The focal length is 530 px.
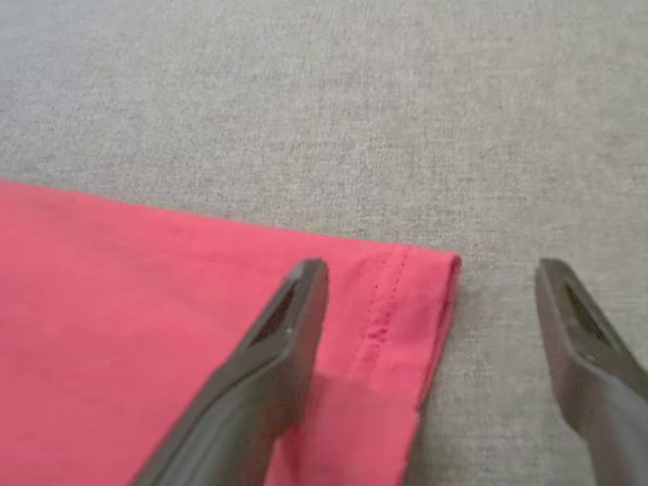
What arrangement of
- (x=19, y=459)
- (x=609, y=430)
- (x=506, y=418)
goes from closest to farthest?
1. (x=609, y=430)
2. (x=506, y=418)
3. (x=19, y=459)

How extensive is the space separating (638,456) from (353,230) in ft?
0.339

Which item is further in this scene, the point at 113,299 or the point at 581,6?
the point at 581,6

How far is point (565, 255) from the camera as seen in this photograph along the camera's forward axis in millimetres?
132

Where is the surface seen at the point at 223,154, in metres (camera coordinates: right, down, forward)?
(-0.033, -0.030, 0.186)

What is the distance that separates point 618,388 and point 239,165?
0.139 metres

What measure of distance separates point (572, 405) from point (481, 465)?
0.041m

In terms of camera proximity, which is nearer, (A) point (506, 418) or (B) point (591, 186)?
(A) point (506, 418)

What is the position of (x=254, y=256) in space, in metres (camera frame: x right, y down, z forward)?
(-0.019, 0.004, 0.157)

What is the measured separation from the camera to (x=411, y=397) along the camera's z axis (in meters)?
0.122

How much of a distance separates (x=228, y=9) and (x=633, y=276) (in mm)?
205

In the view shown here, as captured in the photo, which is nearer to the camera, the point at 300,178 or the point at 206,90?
the point at 300,178

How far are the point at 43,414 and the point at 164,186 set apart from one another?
7.5cm

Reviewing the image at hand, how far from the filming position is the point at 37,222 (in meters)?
0.183

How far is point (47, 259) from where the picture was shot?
0.171 meters

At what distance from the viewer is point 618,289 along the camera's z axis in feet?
0.405

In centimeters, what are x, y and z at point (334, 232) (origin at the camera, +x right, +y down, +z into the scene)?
(0.3, -0.3, 15.6)

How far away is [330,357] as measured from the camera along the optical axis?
0.132 meters

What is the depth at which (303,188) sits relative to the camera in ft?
0.550

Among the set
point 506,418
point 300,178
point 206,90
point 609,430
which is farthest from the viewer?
point 206,90

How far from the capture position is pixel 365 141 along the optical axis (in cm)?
17.2

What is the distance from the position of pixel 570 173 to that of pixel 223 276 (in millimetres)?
105

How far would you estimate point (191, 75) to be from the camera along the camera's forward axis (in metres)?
0.217
